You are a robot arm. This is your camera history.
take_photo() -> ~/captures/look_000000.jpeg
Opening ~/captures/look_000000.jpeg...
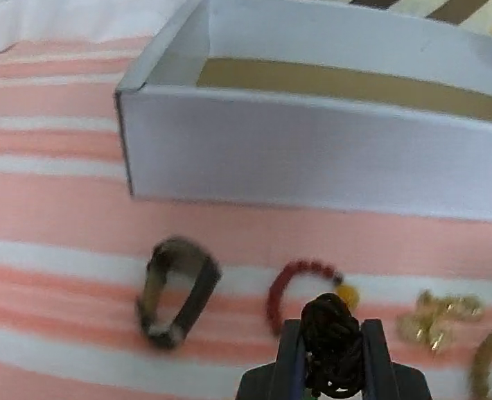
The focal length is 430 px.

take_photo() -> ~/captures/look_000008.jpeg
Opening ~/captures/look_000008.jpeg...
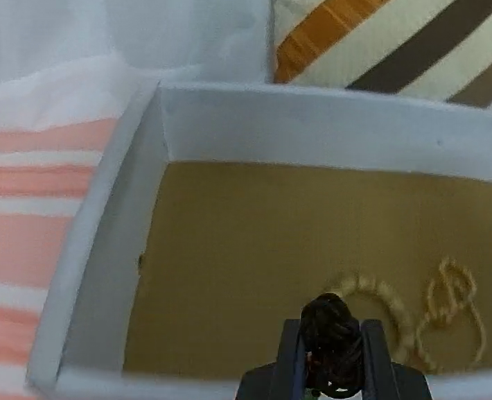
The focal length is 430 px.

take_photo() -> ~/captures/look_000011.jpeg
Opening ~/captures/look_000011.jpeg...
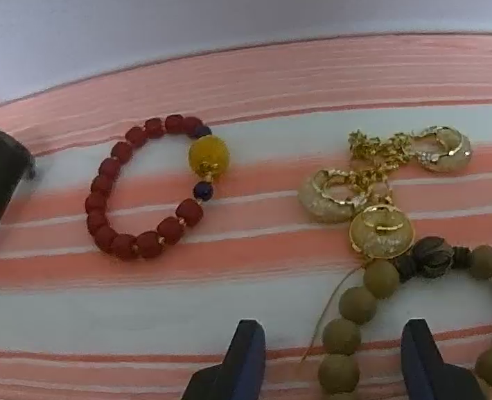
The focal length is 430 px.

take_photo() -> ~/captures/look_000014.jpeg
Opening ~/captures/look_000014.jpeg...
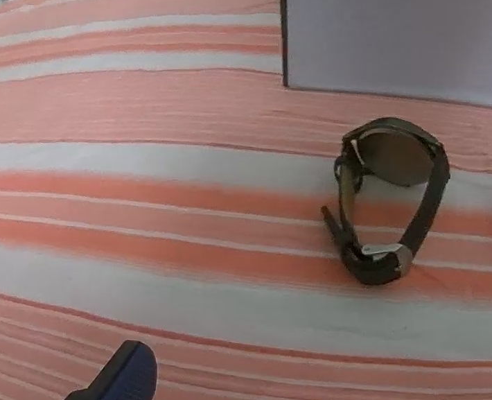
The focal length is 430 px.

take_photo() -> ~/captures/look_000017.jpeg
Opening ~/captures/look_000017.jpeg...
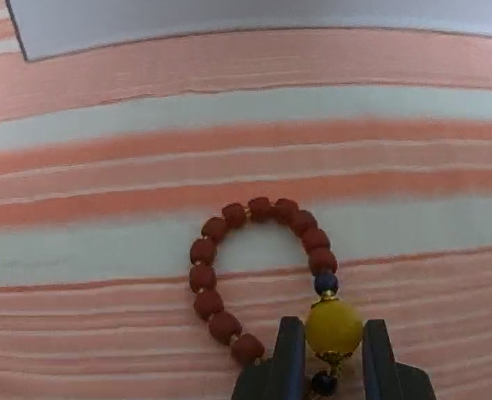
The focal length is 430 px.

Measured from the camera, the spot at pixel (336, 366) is 12 cm away.
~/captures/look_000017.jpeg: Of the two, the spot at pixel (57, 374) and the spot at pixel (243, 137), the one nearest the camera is the spot at pixel (57, 374).
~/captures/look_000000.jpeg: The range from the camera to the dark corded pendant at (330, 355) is 11 cm.
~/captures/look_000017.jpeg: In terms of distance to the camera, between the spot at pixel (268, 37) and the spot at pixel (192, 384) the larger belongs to the spot at pixel (268, 37).
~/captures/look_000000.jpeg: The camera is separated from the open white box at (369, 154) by 31 cm.
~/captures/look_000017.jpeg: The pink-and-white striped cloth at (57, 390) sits 12 cm from the camera.
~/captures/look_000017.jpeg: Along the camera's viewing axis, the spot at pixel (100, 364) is 13 cm out.
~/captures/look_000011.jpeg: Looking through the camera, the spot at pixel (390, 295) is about 12 cm away.
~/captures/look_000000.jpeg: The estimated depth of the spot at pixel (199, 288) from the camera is 26 cm.
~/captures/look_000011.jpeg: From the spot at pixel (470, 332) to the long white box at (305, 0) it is 18 cm.
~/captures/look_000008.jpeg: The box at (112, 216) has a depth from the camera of 30 cm.
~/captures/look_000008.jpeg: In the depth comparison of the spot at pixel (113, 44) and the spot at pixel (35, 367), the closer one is the spot at pixel (35, 367).
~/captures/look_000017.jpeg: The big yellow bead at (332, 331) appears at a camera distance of 11 cm.
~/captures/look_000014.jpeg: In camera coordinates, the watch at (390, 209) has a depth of 18 cm.
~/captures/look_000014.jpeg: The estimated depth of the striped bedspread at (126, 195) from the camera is 21 cm.
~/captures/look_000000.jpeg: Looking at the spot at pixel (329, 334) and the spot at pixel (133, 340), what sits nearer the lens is the spot at pixel (329, 334).
